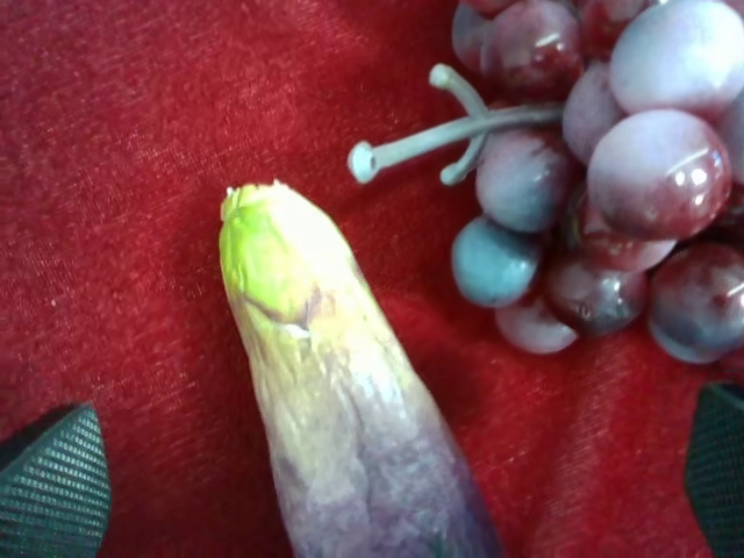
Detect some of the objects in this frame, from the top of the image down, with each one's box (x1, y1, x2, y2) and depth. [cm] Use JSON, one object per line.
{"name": "red grape bunch", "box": [349, 0, 744, 366], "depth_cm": 9.8}
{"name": "purple eggplant", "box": [220, 183, 502, 558], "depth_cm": 12.3}

